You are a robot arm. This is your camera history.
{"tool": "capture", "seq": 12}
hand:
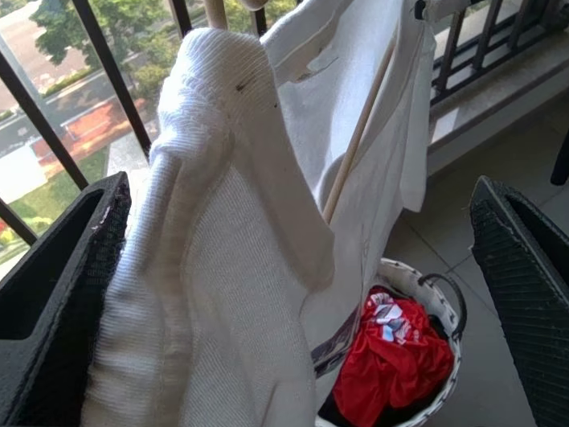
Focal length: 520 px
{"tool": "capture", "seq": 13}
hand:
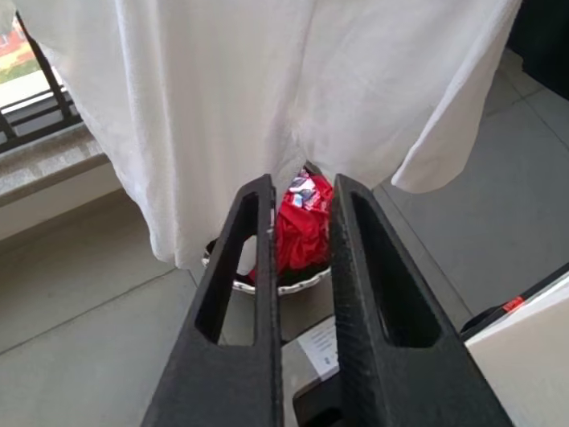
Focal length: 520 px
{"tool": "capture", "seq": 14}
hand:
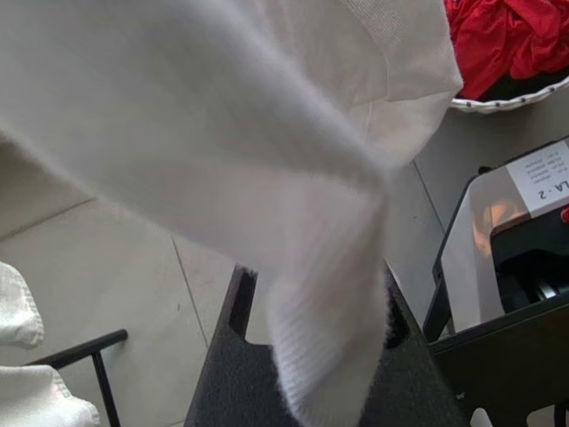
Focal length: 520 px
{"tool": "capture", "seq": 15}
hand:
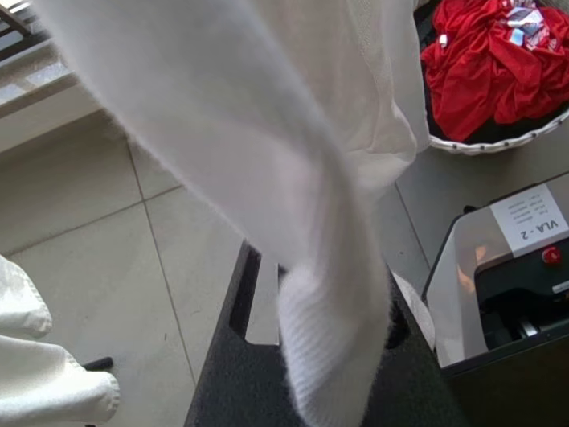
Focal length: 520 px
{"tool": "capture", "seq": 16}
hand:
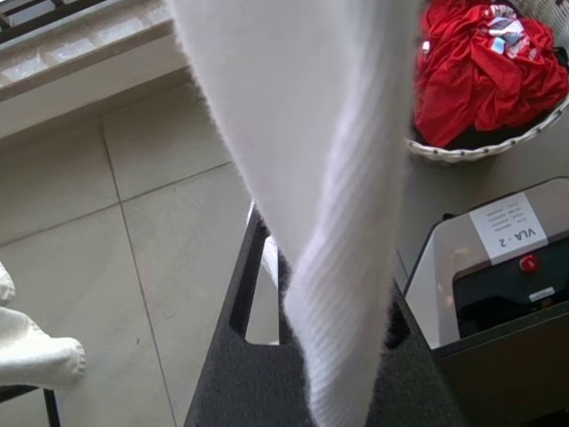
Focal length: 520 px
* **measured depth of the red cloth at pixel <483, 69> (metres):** 0.89
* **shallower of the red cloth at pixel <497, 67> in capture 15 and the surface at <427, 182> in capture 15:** red cloth at pixel <497, 67> in capture 15
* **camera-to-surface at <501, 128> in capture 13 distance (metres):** 1.67
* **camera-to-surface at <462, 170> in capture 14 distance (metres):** 1.19
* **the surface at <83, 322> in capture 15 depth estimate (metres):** 1.38
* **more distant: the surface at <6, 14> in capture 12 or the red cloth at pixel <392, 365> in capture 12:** red cloth at pixel <392, 365> in capture 12
